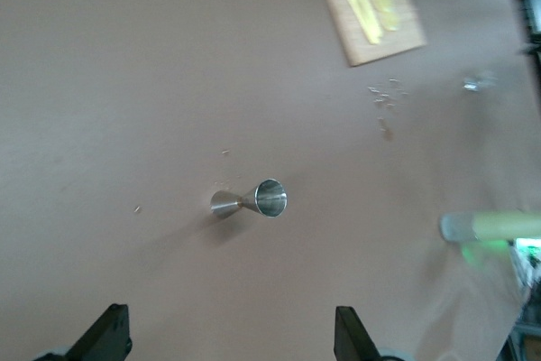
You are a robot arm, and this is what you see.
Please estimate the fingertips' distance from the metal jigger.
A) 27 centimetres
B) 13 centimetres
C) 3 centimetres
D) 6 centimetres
A
